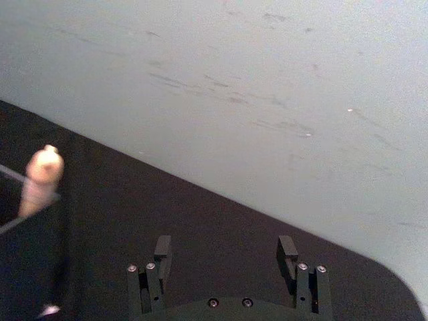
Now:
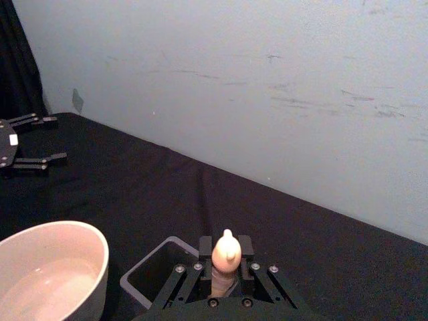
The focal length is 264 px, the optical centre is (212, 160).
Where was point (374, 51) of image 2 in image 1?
[230, 45]
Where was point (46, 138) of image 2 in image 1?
out of view
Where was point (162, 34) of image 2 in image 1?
out of view
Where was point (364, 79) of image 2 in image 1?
[222, 68]
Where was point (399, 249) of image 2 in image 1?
[237, 212]
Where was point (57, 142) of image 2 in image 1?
out of view
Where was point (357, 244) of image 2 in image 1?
[206, 208]
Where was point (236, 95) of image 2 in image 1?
[115, 66]
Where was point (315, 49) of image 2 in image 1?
[187, 35]
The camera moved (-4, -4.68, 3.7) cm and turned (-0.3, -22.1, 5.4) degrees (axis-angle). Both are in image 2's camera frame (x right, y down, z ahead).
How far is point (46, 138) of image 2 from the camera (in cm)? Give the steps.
In image 1: out of view, so can't triangulate
Estimated depth ≈ 64.5 cm
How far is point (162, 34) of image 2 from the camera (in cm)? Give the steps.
In image 1: out of view, so can't triangulate
Estimated depth ≈ 47.9 cm
